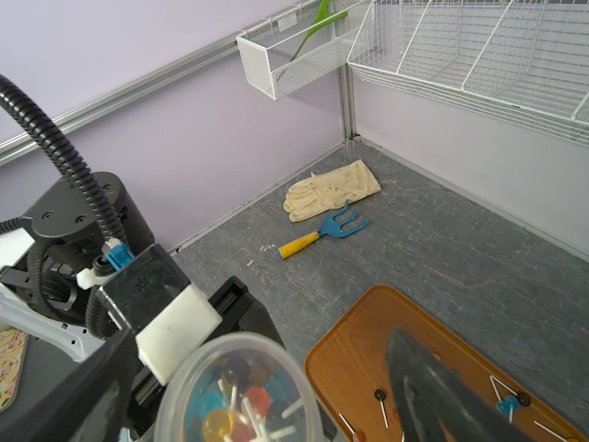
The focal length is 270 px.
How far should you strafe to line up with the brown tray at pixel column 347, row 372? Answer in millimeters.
141 millimeters right, more or less.
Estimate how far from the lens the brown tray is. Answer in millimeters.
Roughly 444 millimeters from the viewpoint.
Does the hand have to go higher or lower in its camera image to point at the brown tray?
Down in the wrist-cam view.
